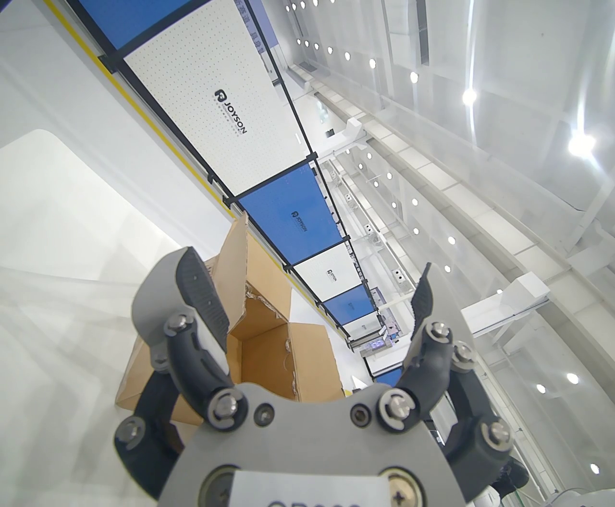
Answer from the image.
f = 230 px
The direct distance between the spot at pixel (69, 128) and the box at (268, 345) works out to 1.6 m.
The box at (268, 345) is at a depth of 0.6 m.
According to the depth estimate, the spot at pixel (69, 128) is 1.1 m from the camera.
